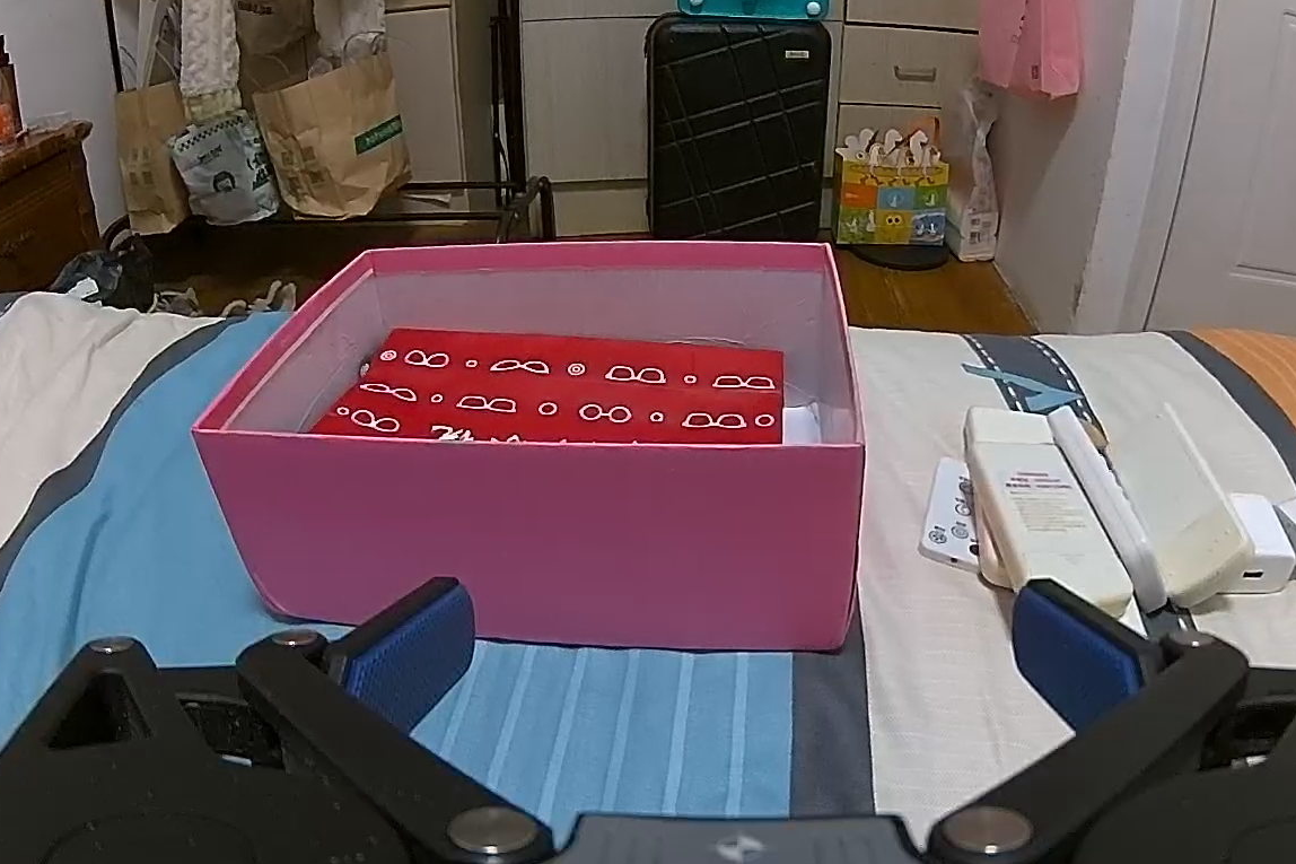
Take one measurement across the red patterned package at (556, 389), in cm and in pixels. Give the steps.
True size ≈ 25.0 cm
Edges: (353, 382), (783, 398)
Apparent size = √((783 - 353)² + (398 - 382)²) = 430 px
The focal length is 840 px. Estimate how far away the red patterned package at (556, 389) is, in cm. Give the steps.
Depth = focal length · true size / apparent size = 840 · 25.0 / 430 = 48.8 cm
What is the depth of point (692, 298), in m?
0.485
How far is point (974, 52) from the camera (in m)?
1.769
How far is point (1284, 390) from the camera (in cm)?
53.8
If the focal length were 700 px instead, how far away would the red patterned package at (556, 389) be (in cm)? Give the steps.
Depth = focal length · true size / apparent size = 700 · 25.0 / 430 = 40.7 cm
